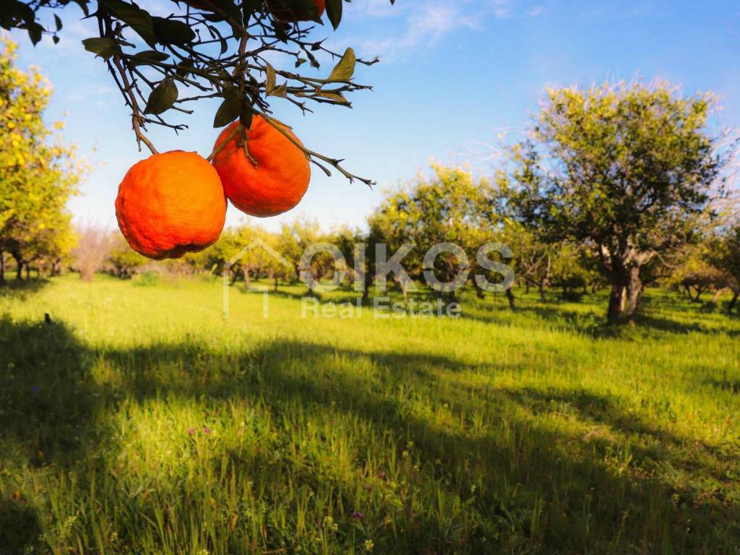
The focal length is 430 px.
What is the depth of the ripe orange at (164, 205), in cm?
62.4
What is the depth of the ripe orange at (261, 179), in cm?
63.8
